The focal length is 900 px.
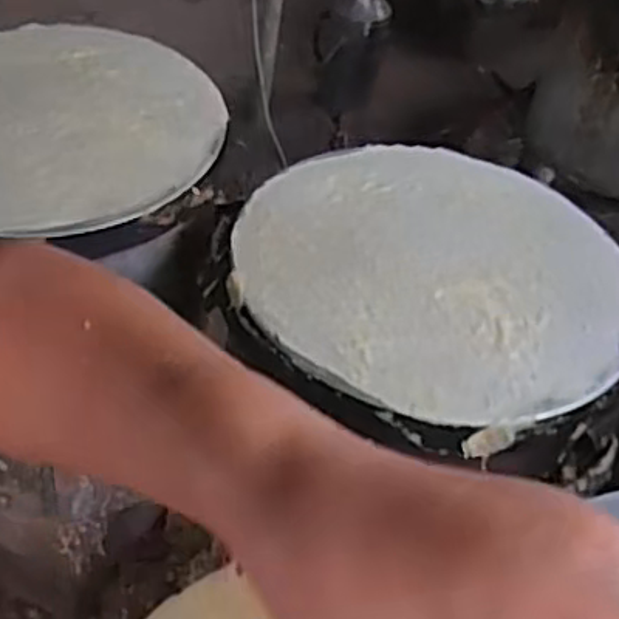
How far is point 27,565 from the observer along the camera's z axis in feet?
4.530

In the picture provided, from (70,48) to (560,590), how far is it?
0.980 m

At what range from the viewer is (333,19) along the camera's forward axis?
7.523ft

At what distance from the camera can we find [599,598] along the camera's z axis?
16.4 cm

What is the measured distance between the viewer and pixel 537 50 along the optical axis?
2334 mm

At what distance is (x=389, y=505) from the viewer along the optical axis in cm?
19.2

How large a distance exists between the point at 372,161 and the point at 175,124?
0.207 metres

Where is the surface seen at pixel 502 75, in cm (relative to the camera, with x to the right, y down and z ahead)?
(49.0, -60.4, 239.6)

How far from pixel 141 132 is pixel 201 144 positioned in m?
0.068

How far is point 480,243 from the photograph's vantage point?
0.850 m

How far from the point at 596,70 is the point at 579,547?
1622 millimetres

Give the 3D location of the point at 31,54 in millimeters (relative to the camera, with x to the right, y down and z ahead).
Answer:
(-315, -286, 1006)

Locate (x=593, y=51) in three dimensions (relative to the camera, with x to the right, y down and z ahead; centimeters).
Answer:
(49.3, -45.1, 164.0)

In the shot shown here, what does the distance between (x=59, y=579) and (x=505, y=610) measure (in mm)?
1339

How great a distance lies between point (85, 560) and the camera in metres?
1.191

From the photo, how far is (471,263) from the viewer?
83.8 cm

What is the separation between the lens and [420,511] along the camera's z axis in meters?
0.189
